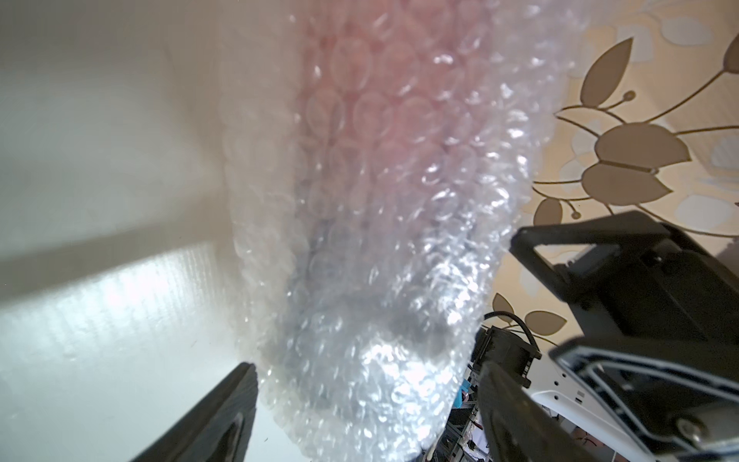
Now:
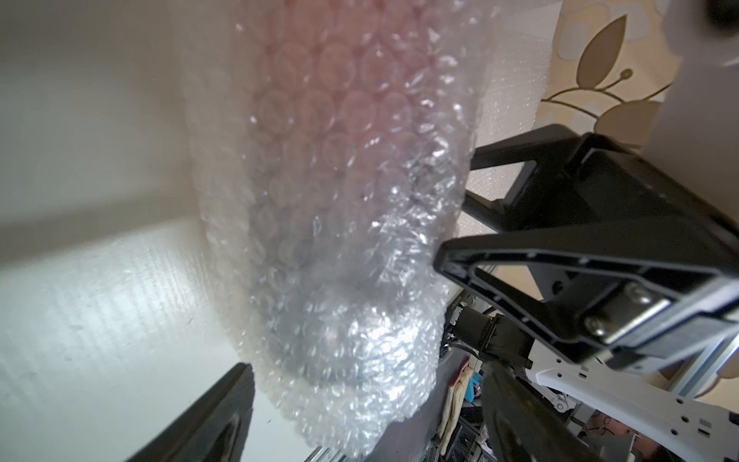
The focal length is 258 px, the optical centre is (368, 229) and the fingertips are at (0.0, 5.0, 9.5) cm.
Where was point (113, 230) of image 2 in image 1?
[122, 257]
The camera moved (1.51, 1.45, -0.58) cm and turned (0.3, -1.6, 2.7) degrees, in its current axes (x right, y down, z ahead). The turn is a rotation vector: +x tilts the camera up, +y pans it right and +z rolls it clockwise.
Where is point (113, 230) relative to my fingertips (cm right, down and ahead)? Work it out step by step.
In image 1: (122, 257)
Lens distortion: small
Without the rotation = (122, 257) rotated by (-0.3, 1.6, -2.7) degrees = (137, 269)
Shift in y = 269 - 230 = 39 px
Pixels from centre = 269 - 229 = 40 px
Depth = (focal length * move down - pixels from centre * move ahead) / shift = (258 * 1.45 - 40 * (-0.58)) / 39 = (374.1 - (-23.2)) / 39 = 397.3 / 39 = 10.2 cm
Right of the camera = (x - centre x) * depth / focal length = (113 - 368) * 10.2 / 258 = -10.1 cm
Down from the camera = (y - centre y) * depth / focal length = (230 - 229) * 10.2 / 258 = 0.0 cm
From the fingertips = (right, down, depth) - fingertips = (-10.1, 0.0, 10.2) - (0.0, 5.0, 9.5) = (-10.1, -5.0, 0.7) cm
If I closed now, would that point be between the fingertips? no
